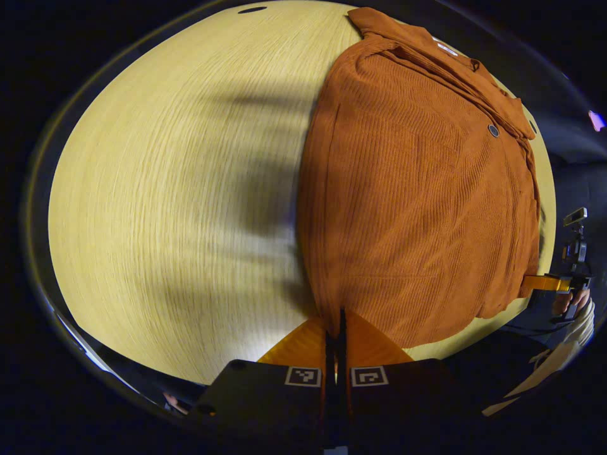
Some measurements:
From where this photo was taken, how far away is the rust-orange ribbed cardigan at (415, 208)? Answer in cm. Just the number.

12.5

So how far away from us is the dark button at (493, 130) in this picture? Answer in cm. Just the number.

14.3

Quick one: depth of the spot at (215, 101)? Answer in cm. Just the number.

10.5

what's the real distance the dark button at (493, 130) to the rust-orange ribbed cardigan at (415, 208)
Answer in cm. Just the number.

21.1

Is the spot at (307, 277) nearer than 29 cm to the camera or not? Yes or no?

Yes.

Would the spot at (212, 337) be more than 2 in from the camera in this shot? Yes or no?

Yes.

